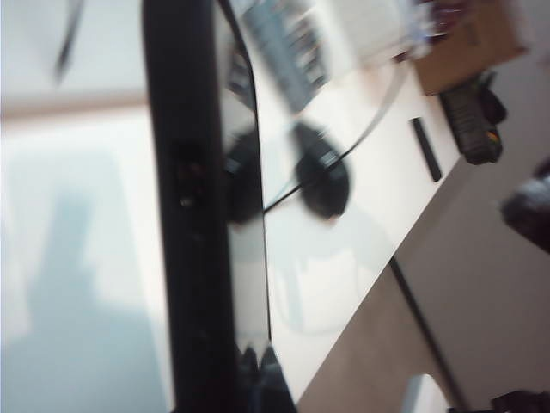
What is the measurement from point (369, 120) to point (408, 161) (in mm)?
198

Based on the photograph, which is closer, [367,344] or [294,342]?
[294,342]

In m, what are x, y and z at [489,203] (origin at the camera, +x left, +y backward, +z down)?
(-1.087, -2.060, -0.021)

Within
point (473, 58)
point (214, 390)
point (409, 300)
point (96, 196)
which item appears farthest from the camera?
point (409, 300)

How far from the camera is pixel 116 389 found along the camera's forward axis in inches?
8.16

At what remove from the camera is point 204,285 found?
6.0cm

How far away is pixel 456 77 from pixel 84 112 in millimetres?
1146

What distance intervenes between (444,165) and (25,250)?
110.8 centimetres

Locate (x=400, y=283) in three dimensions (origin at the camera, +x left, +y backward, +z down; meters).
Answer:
(-0.723, -2.383, 0.463)

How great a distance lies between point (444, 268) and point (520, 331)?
500mm

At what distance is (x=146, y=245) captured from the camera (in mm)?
241

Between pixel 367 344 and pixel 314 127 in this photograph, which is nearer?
pixel 314 127

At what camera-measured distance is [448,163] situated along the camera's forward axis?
1.171 meters

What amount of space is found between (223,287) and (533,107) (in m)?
2.212

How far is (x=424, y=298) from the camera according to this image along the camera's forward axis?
2367mm

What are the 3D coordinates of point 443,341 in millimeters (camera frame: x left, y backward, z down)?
(-976, -2370, 807)

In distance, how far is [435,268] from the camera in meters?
2.288

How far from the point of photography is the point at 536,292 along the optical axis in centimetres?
203.6

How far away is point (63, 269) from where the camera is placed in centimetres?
19.8

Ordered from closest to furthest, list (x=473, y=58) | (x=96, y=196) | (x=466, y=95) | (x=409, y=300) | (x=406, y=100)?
1. (x=96, y=196)
2. (x=406, y=100)
3. (x=473, y=58)
4. (x=466, y=95)
5. (x=409, y=300)

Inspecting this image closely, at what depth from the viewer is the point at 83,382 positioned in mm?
195

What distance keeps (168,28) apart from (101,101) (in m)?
0.205

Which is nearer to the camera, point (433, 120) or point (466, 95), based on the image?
point (433, 120)
